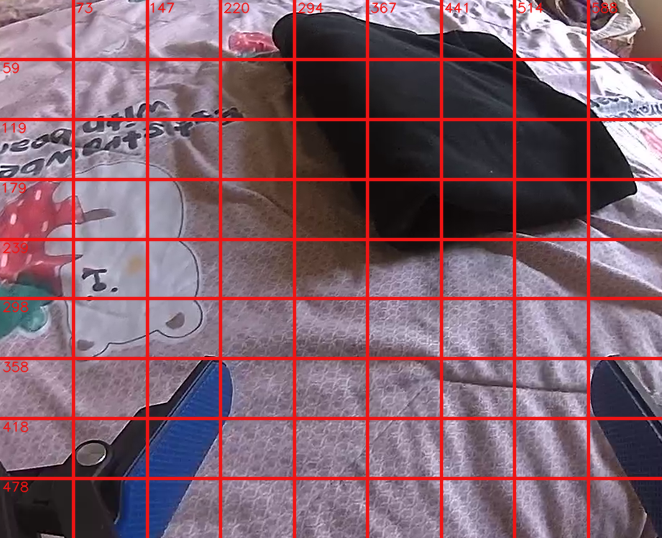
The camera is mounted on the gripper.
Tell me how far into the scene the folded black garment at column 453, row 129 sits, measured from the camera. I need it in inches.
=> 9.0
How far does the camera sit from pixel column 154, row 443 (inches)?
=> 3.1
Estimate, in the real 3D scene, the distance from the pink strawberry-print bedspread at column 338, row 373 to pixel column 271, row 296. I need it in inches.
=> 2.0
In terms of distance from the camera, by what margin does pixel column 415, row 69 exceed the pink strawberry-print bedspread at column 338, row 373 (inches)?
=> 3.2
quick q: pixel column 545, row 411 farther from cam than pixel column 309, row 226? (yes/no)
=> no
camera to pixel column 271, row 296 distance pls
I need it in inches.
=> 8.3
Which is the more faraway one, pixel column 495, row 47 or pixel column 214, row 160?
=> pixel column 495, row 47
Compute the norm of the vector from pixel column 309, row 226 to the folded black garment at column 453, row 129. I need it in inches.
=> 3.8
